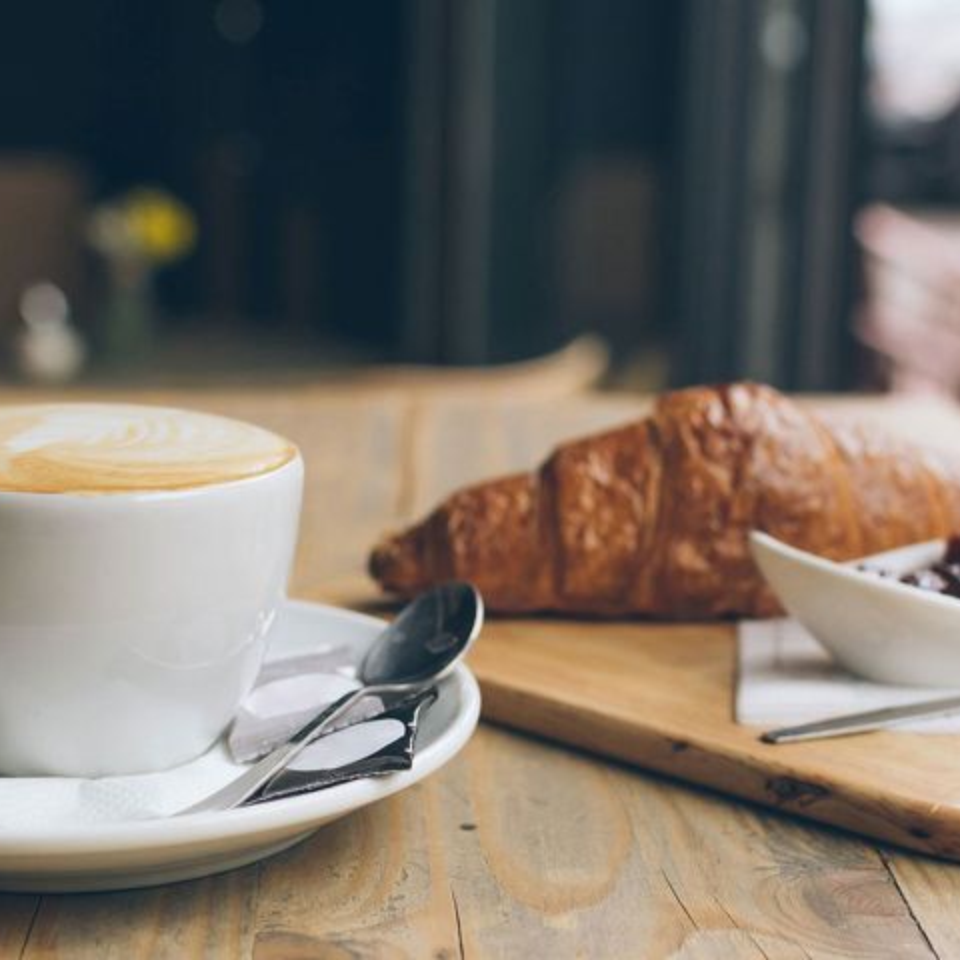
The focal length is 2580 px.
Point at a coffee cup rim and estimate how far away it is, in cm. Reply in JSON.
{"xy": [69, 497], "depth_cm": 50.0}
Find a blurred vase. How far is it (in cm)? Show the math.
Position in the image: (129, 313)
Edge pixels: (123, 365), (133, 259)
Apparent size = √((133 - 123)² + (365 - 259)²) = 106 px
Real size ≈ 9.7 cm
Depth = focal length × real size / apparent size = 2580 × 9.7 / 106 = 236.1 cm
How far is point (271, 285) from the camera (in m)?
2.590
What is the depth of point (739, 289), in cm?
203.0
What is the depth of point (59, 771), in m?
0.527
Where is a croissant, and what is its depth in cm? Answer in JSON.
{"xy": [689, 511], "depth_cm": 68.7}
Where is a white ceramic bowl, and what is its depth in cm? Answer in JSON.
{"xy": [955, 625], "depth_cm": 58.8}
